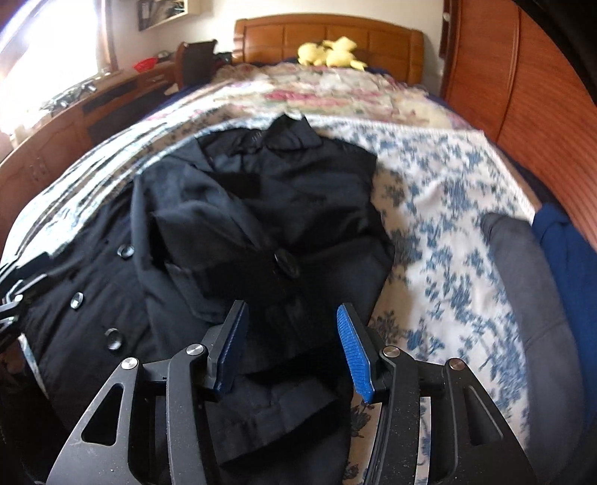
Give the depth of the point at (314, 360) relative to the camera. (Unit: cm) The point at (314, 360) sits about 15.1 cm away.
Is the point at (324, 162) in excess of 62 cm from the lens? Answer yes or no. No.
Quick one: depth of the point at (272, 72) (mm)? About 1126 mm.
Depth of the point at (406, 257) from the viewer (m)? 0.253 m from the camera.
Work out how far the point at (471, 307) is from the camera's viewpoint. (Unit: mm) Maybe 199 mm.
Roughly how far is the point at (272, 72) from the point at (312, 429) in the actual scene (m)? About 1.579 m, straight-line.
